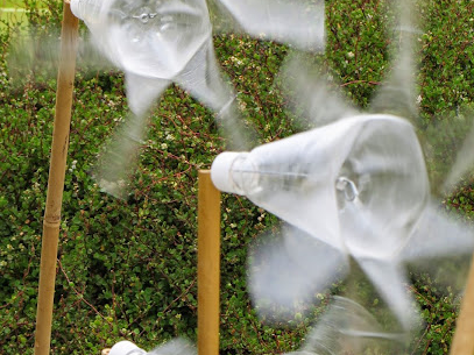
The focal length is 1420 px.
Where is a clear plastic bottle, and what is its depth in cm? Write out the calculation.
Position in the image: (338, 182)
Edge pixels: (212, 170), (429, 191)
Size in pixels = sqrt((429 - 212)**2 + (191 - 170)**2) = 218 px
Actual size ~ 15.6 cm
Depth = focal length * actual size / size in pixels = 1420 * 15.6 / 218 = 101.6 cm
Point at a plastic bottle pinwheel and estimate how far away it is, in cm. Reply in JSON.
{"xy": [359, 184], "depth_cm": 101.3}
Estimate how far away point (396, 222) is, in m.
1.012
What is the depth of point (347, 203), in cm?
102.0
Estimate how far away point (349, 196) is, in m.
1.018
